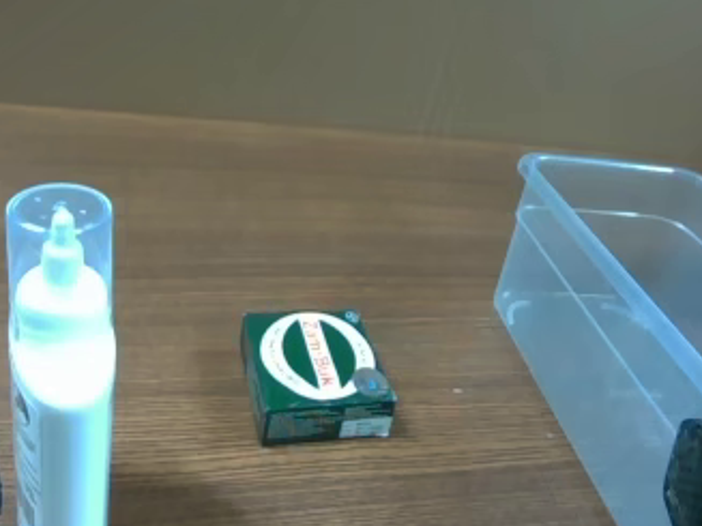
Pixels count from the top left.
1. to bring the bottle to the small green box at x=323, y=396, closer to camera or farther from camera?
farther
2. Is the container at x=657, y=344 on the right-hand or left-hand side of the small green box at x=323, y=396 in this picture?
right
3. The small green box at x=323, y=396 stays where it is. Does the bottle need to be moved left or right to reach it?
right
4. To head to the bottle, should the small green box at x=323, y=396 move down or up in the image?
up
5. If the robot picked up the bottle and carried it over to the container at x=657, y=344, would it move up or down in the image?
down
